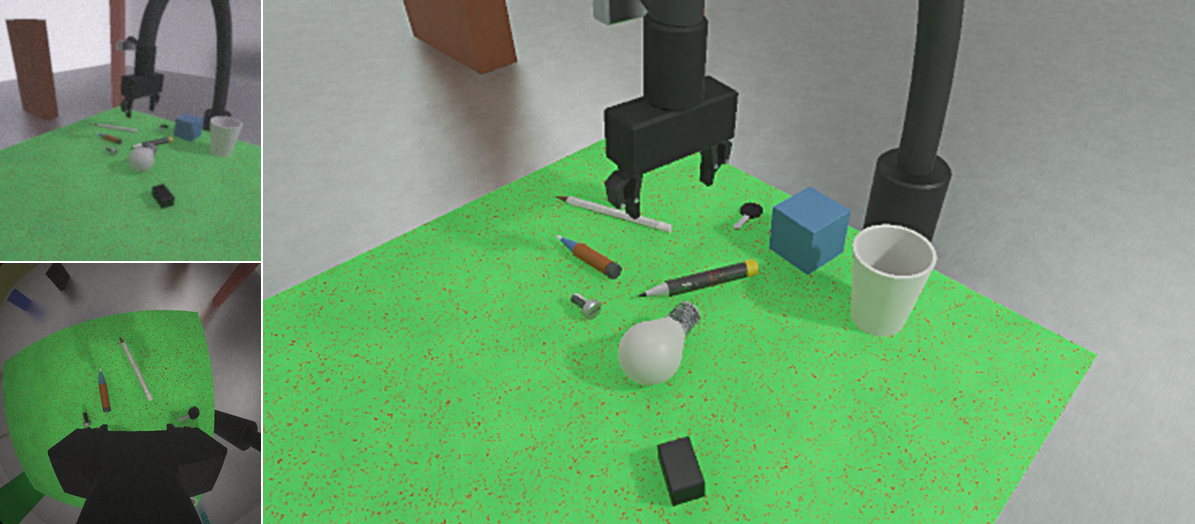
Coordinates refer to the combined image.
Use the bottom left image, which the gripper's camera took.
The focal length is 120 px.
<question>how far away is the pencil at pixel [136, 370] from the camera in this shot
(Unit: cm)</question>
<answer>22.0 centimetres</answer>
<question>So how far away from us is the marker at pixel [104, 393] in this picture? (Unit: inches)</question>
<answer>8.7 inches</answer>
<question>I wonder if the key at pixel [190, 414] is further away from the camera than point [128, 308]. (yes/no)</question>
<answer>No</answer>
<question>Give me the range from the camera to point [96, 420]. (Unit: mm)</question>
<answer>241 millimetres</answer>
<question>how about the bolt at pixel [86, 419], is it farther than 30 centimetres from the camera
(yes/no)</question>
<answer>No</answer>
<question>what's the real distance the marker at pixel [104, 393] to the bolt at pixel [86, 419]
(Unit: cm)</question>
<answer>7.1 centimetres</answer>
